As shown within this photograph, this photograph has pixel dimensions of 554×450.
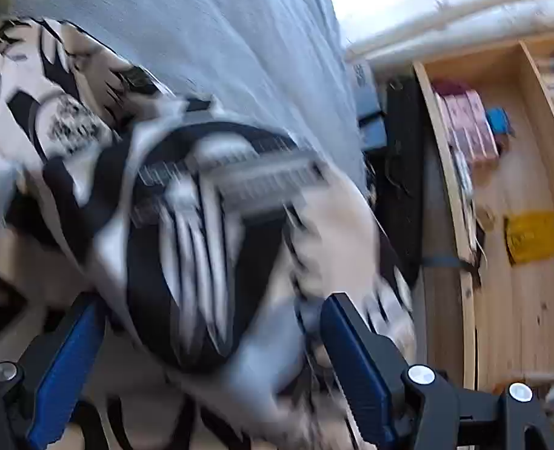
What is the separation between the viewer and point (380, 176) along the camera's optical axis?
1.229 meters

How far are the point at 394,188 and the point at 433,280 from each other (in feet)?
1.199

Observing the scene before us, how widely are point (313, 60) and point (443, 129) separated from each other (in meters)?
0.702

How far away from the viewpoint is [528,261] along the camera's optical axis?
1194 mm

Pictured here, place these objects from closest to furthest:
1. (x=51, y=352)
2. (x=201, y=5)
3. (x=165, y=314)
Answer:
(x=51, y=352) < (x=165, y=314) < (x=201, y=5)

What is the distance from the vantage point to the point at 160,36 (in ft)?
0.794

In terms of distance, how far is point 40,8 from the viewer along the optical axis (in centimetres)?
14.5

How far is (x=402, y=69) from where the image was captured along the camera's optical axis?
1264 mm

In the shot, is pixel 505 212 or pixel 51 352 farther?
pixel 505 212

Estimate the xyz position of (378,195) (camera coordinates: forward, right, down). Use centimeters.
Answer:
(122.7, 34.2, -9.3)

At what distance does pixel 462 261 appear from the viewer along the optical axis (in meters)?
1.057

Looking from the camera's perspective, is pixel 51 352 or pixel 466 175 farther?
pixel 466 175

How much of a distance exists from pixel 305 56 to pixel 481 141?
909 millimetres

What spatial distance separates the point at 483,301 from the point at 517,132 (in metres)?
0.655

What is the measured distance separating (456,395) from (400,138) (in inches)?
49.20

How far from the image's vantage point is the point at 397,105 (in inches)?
48.78

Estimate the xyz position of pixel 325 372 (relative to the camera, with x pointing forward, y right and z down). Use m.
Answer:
(0.122, 0.018, 0.050)

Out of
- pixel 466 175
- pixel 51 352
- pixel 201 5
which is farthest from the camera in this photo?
pixel 466 175

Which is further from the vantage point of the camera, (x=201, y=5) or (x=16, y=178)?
(x=201, y=5)

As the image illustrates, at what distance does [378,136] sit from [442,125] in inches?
9.39

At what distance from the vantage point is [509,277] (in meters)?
1.211

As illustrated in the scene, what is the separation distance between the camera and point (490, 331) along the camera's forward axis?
119.2 centimetres

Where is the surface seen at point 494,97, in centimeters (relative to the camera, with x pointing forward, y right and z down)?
(127.5, 90.5, -48.7)
